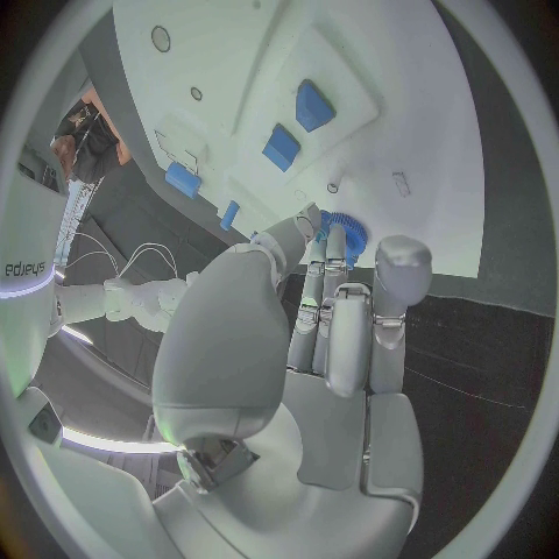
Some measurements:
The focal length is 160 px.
> Could you figure out which of the blue gear seen at column 355, row 235 and the blue block seen at column 282, row 148 is farther away?
blue gear
> Find the true width of the blue block seen at column 282, row 148. (in inches) Just the number.
0.8
